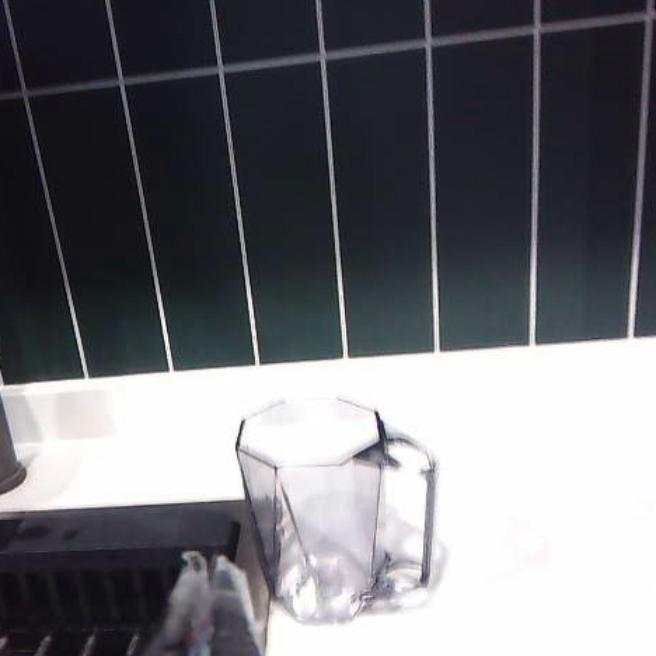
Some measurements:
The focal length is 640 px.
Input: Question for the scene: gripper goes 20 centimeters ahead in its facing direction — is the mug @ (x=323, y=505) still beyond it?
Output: No.
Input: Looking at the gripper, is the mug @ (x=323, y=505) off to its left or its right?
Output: Right.
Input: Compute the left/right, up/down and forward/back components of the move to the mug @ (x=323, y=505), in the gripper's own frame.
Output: 3.2 centimeters to the right / 15.5 centimeters down / 16.3 centimeters forward.
